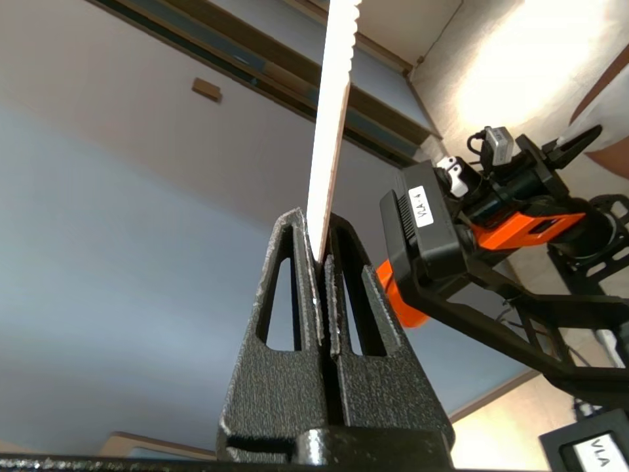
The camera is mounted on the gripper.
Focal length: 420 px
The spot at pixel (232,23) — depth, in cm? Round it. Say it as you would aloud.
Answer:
One hundred seventy-five centimetres
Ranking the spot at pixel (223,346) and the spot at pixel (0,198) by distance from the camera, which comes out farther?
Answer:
The spot at pixel (223,346)
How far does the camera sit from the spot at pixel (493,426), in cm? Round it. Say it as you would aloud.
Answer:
One hundred forty-nine centimetres
